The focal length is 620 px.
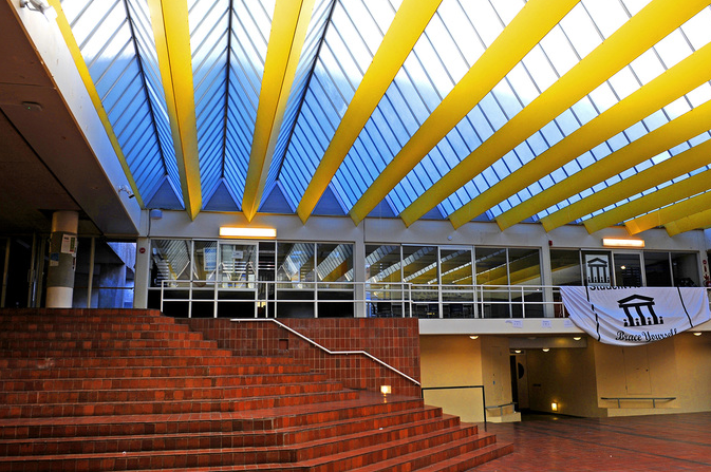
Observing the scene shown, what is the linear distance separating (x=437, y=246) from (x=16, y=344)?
13.0 m

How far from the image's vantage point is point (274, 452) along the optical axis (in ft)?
25.2

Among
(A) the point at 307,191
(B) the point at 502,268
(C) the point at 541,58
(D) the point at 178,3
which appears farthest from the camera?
(B) the point at 502,268

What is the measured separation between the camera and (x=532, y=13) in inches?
331

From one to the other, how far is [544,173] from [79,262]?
1410cm

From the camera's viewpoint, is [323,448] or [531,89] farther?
[531,89]

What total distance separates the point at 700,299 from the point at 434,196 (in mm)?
8872

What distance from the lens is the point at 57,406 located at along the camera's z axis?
334 inches

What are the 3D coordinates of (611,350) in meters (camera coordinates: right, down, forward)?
(8.32, 3.71, 19.87)

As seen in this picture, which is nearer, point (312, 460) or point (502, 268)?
point (312, 460)

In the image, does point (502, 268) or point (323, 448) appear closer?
point (323, 448)

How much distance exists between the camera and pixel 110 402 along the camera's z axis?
9014mm

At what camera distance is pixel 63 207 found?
580 inches

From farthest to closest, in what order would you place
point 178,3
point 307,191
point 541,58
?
point 307,191
point 541,58
point 178,3

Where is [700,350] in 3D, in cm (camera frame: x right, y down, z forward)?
(1133, 374, 1992)

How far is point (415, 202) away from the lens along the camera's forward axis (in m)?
18.8

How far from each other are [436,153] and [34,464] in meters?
13.1

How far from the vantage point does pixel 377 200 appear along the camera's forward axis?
1700 centimetres

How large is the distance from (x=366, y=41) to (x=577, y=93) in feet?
12.6

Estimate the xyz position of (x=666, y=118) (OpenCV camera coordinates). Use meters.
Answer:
(7.09, -2.68, 13.85)

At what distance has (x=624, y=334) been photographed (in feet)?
57.9

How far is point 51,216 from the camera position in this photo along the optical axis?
614 inches

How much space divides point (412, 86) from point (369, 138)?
14.8ft
